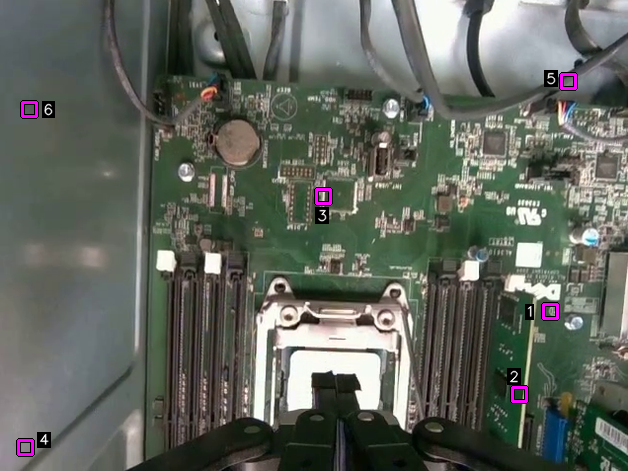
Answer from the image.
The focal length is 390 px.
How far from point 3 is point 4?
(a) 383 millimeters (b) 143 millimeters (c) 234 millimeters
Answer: (b) 143 millimeters
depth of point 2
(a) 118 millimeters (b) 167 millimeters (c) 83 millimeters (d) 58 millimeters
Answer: (b) 167 millimeters
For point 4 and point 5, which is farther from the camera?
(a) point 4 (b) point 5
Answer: (b) point 5
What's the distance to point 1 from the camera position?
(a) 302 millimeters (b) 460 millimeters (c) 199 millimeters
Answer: (c) 199 millimeters
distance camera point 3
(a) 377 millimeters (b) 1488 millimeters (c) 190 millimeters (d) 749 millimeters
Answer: (c) 190 millimeters
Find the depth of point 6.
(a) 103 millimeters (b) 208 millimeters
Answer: (a) 103 millimeters
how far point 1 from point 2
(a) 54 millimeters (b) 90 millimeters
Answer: (a) 54 millimeters
